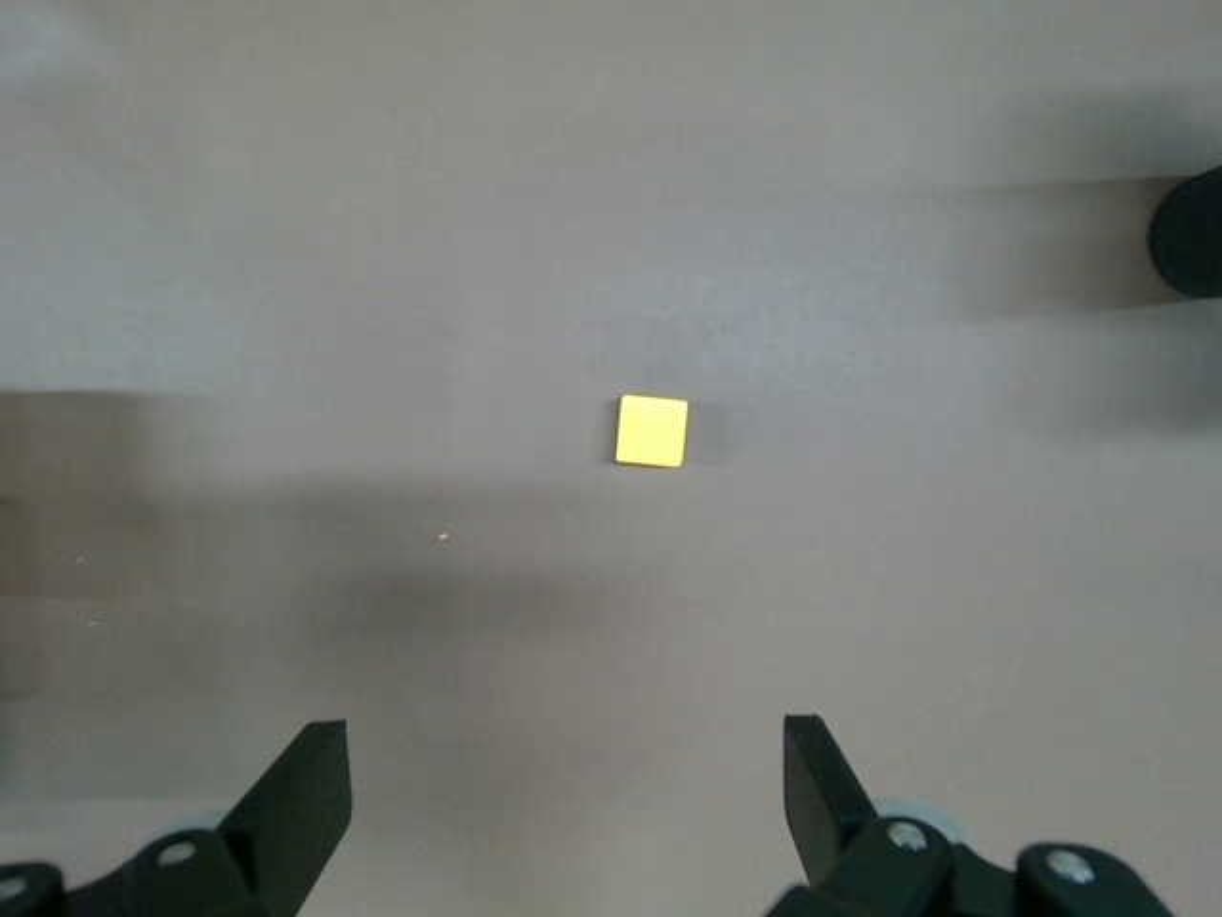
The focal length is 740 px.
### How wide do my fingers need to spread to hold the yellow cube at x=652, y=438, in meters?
My estimate is 0.049 m.

